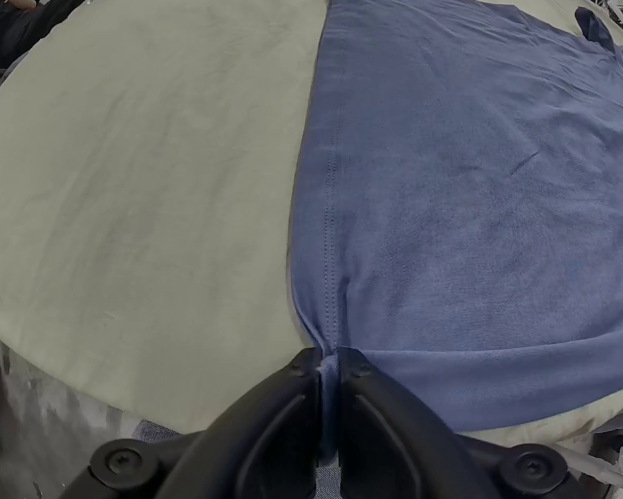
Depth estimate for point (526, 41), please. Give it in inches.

7.9 inches.

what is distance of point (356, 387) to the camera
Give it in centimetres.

7.9 centimetres.

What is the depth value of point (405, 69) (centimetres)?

17.2 centimetres.

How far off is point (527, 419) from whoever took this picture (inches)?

4.0 inches.

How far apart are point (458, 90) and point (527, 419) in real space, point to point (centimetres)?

21.6 centimetres.

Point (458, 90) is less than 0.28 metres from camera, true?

Yes.

